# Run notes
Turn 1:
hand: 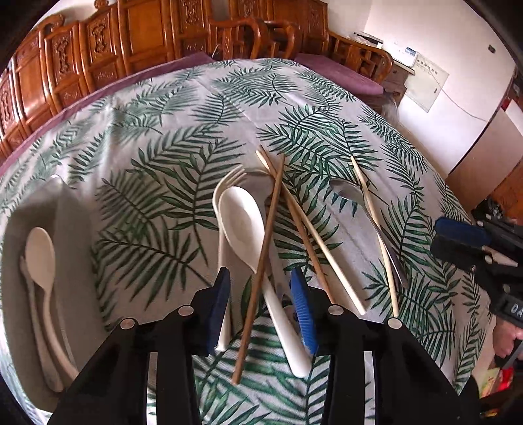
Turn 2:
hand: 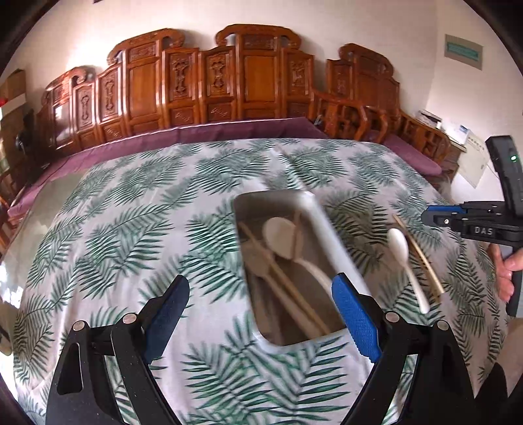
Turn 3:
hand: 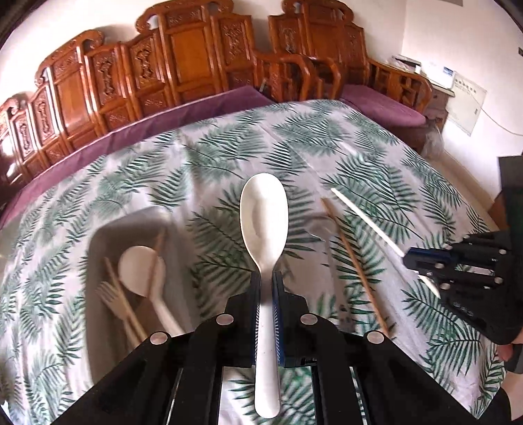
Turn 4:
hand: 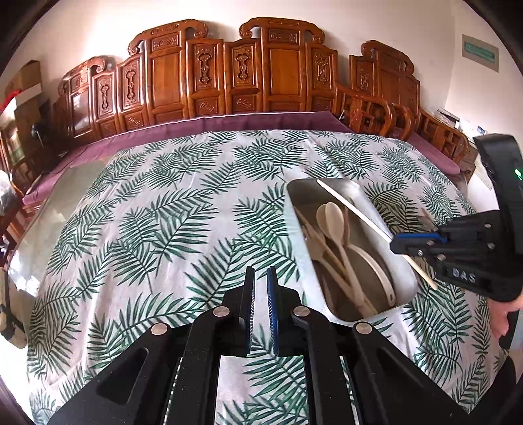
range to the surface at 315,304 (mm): 190
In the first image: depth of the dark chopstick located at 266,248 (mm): 154
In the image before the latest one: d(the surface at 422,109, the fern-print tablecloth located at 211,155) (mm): 1222
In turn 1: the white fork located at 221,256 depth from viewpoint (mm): 152
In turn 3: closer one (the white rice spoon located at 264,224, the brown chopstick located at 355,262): white rice spoon
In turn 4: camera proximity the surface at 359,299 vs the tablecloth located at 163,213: surface at 359,299
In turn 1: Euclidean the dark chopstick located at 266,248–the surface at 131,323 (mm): 110
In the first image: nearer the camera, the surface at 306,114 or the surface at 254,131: surface at 254,131
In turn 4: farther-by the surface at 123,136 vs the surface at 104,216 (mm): 600
